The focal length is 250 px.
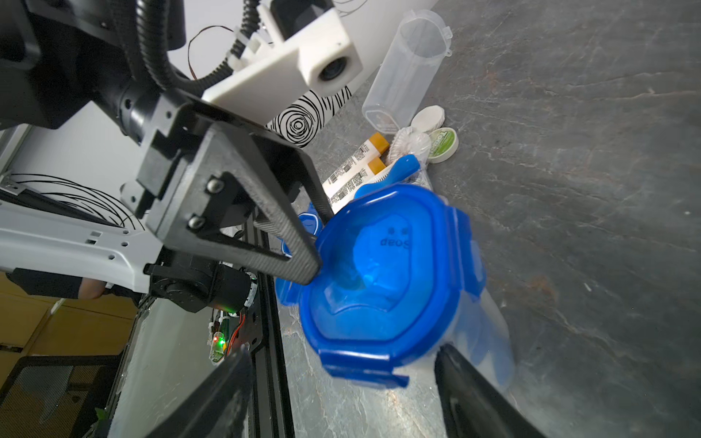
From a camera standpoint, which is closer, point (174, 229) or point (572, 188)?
point (174, 229)

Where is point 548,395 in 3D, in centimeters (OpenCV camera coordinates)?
(13.4, 10.9, 16.0)

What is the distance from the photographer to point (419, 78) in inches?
14.48

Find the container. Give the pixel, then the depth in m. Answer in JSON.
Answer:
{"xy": [383, 272], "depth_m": 0.108}

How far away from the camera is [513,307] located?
0.19 meters

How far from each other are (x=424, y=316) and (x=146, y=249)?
1.153 feet

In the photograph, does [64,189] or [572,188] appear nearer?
[572,188]

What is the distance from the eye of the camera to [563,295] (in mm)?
177

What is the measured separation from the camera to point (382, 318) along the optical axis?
9.8 centimetres

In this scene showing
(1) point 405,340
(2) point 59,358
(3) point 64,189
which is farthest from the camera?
(2) point 59,358

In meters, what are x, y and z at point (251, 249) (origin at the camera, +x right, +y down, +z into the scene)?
(-0.048, 0.015, 0.127)

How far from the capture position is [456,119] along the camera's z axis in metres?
0.32

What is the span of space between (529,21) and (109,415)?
3.384 ft

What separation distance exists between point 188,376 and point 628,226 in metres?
0.59

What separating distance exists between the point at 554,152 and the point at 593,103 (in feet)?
0.17

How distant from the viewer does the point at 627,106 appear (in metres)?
0.21

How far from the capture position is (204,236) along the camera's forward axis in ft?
0.41

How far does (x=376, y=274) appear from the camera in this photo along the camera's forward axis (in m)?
0.11
